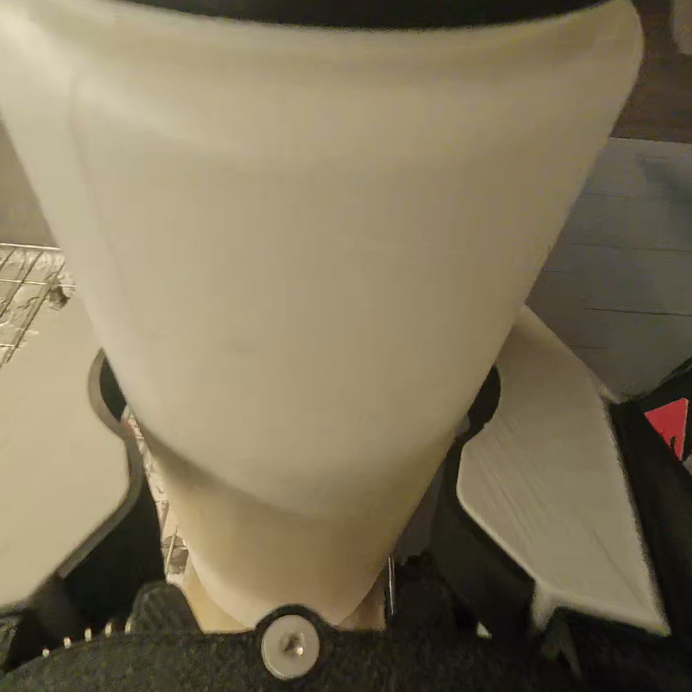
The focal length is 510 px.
How far does the camera sit from point column 622, row 534?
Answer: 7.2 centimeters
How far does point column 48, row 51 lie from the point of view of this shot?
Answer: 4.2 centimeters
From the camera, how far is point column 286, row 459?
Answer: 8.1 centimeters
Q: distance between point column 286, row 459 and point column 48, row 51?
Answer: 6.1 centimeters
what is distance of point column 584, row 677 to the camera
Answer: 5.7 centimeters
How much farther than point column 76, row 634 is point column 259, row 553 from the camera?
Answer: 4.8 centimeters
